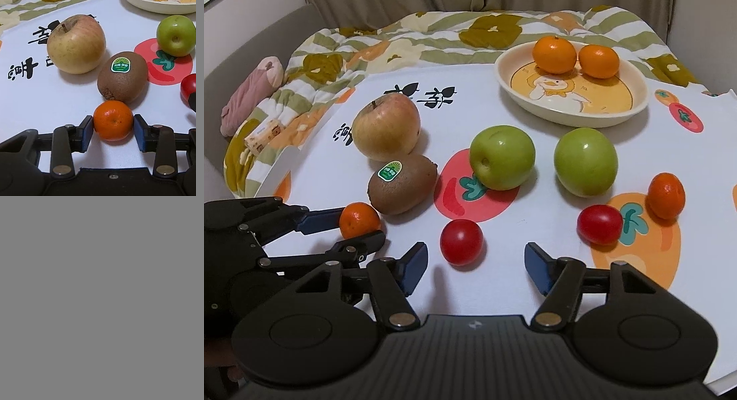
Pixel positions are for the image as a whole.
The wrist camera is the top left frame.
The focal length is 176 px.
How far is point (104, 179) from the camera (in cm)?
5.7
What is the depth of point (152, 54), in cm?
22.5
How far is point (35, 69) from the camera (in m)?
0.237
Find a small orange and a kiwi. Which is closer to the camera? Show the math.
Small orange: pixel (113, 120), depth ≈ 13.9 cm
Kiwi: pixel (122, 76), depth ≈ 16.3 cm
Comparison: 13.9 < 16.3
Closer to the camera: small orange
